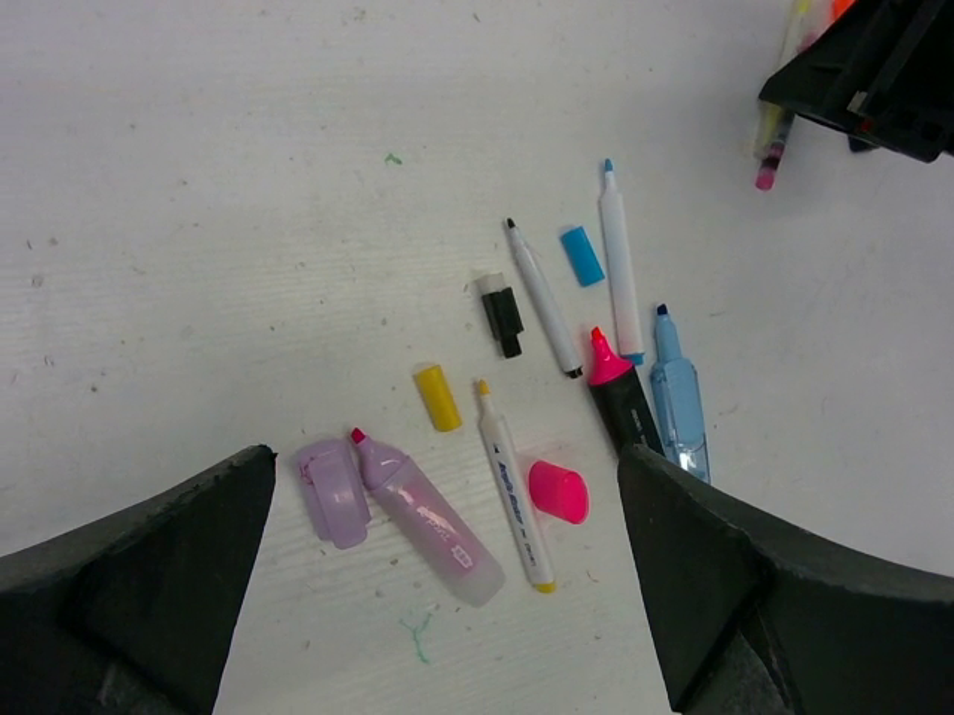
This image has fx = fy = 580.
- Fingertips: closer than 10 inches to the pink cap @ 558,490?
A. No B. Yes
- B
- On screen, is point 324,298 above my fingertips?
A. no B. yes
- B
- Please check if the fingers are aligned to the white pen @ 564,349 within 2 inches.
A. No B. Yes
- A
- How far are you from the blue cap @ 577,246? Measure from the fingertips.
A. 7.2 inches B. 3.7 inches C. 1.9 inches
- A
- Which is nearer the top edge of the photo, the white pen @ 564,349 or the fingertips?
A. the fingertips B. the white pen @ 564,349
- B
